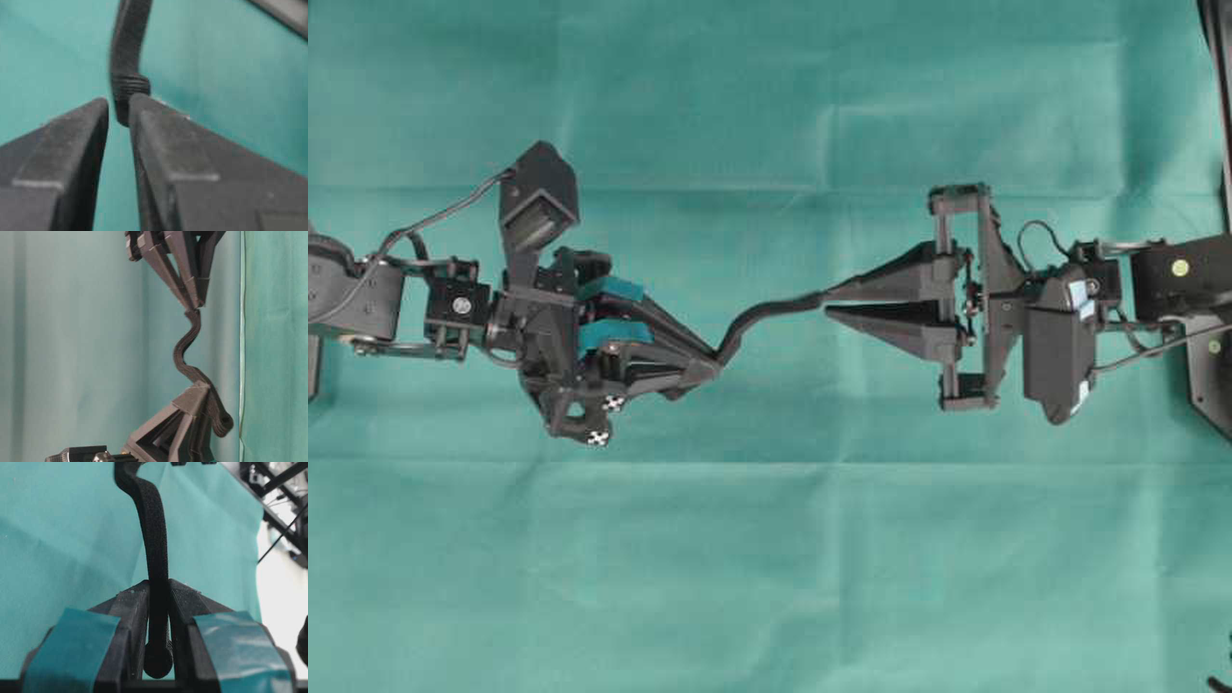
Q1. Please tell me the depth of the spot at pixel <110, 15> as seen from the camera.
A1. 0.50 m

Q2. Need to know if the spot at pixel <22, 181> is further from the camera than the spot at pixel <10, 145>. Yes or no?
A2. No

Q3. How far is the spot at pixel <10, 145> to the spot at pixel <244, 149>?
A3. 0.05 m

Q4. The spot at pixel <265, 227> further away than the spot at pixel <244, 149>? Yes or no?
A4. No

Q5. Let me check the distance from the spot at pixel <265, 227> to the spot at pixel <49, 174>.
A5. 0.04 m

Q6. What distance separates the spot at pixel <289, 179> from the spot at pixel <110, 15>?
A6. 0.42 m

